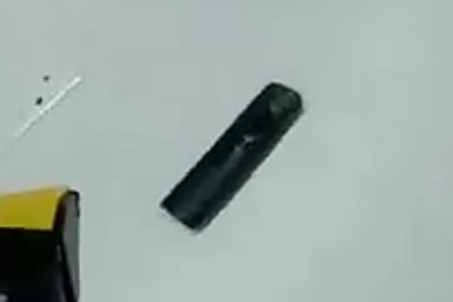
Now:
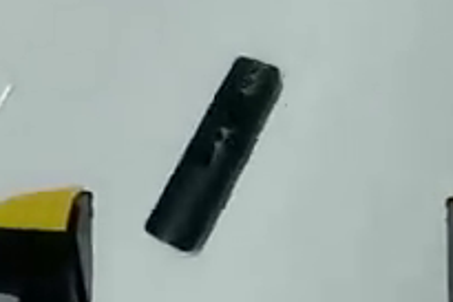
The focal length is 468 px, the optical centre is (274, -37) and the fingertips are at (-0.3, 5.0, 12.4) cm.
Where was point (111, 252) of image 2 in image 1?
[129, 222]
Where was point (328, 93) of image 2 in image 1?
[342, 119]
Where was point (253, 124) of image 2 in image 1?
[273, 134]
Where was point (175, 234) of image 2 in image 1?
[187, 212]
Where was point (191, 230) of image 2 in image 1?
[201, 210]
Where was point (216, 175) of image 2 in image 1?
[233, 171]
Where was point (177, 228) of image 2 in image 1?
[190, 207]
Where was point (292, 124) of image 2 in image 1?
[309, 138]
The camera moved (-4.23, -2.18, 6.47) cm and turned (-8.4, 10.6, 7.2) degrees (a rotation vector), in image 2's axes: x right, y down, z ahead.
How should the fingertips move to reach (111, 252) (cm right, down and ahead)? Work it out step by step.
In image 1: (129, 222)
Lens distortion: too large to triangulate
Estimated depth ≈ 26.7 cm
Right of the camera ≈ -11.4 cm
Down from the camera ≈ 20.2 cm
From the fingertips = (right, down, depth) - fingertips = (-11.4, 20.2, 26.7) - (-0.3, 5.0, 12.4) = (-11.1, 15.2, 14.3) cm
Between the fingers? no
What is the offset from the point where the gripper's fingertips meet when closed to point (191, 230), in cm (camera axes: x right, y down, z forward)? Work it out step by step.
In image 1: (201, 210)
Lens distortion: noticeable, but triangulation still works here
Without the rotation = (201, 210) rotated by (8.4, -10.6, -7.2) degrees = (144, 148)
Shift in y = 148 - 230 = -82 px
Pixels from centre = 148 - (-37) = 185 px
Depth = (focal length · move down - pixels from centre · move ahead) / shift = (468 · (-2.18) - 185 · 6.47) / (-82) = (-1020.24 - 1196.95) / (-82) = -2217.19 / (-82) = 27.0 cm
Right of the camera ≈ -5.5 cm
Down from the camera ≈ 17.6 cm
From the fingertips = (right, down, depth) - fingertips = (-5.5, 17.6, 27.0) - (-0.3, 5.0, 12.4) = (-5.2, 12.6, 14.6) cm
Between the fingers? no
